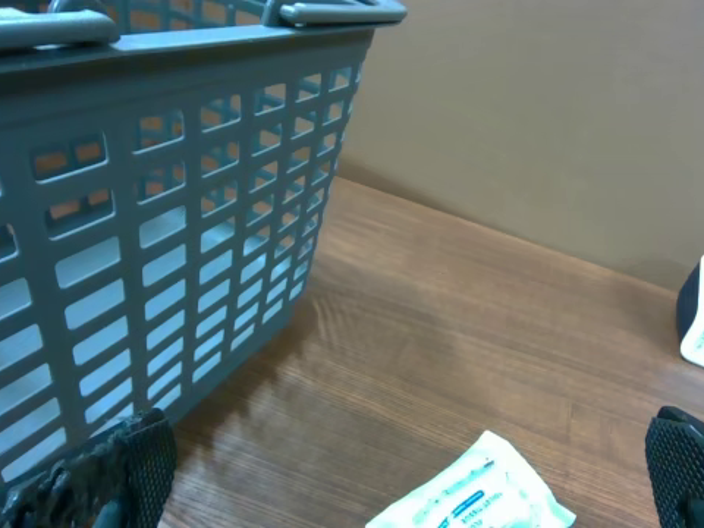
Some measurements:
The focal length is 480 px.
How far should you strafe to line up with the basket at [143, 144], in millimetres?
111 millimetres left, approximately.
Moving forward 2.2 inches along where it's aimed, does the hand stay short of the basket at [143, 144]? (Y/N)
Y.
